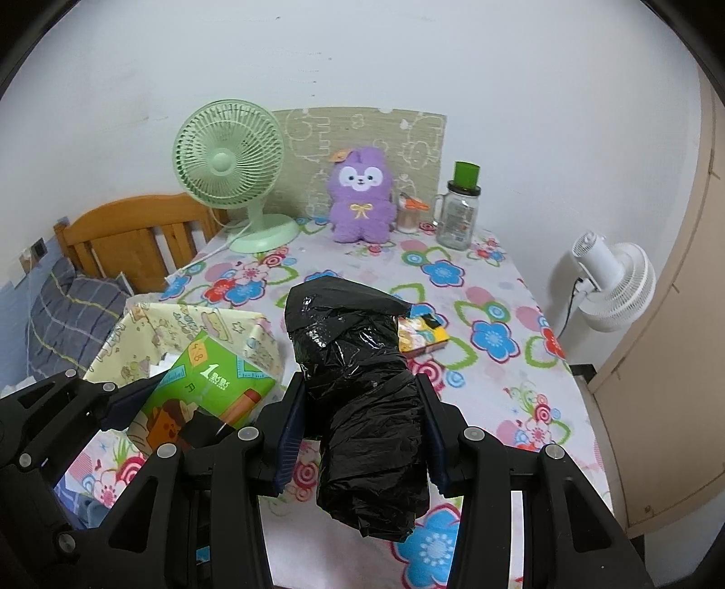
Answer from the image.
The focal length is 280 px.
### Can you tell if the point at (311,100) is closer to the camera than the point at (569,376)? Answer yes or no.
No

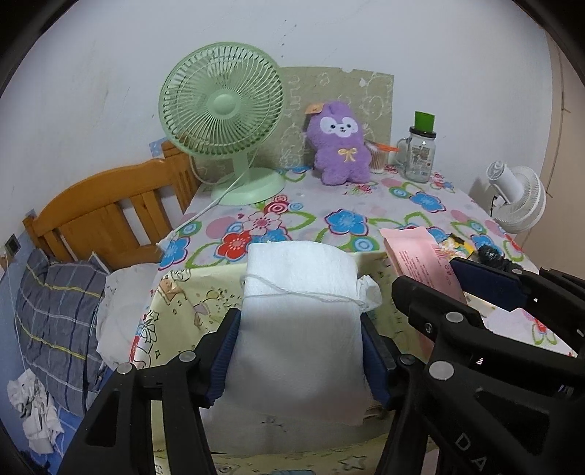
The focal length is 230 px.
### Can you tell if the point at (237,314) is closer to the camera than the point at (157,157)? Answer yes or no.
Yes

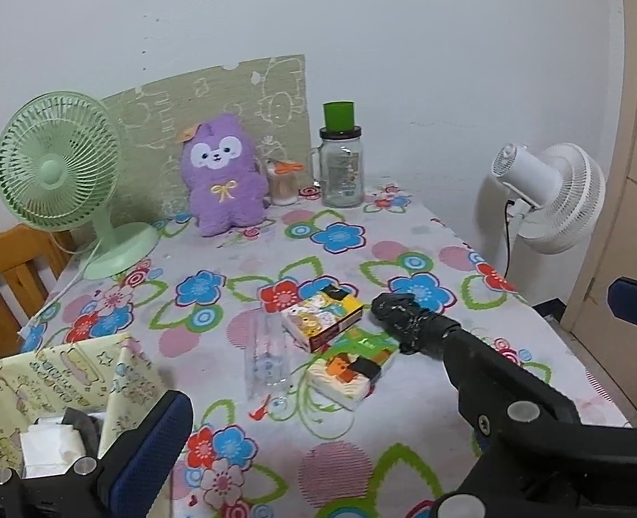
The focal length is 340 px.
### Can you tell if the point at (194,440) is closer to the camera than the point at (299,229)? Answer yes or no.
Yes

